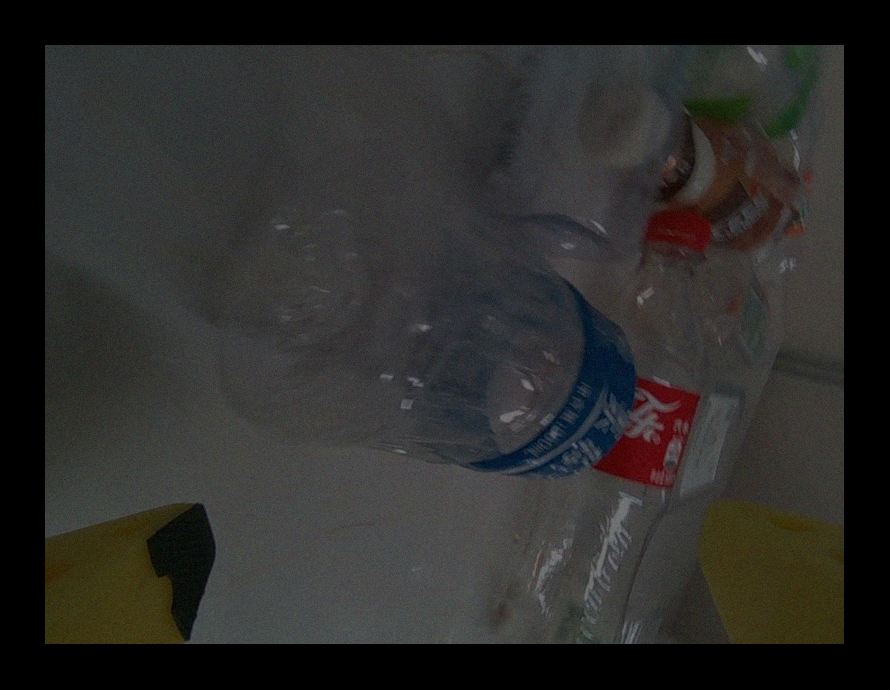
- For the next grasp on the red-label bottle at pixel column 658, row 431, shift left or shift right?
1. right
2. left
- 1
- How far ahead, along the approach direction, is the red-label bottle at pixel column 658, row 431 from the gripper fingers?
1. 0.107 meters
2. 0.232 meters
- 1
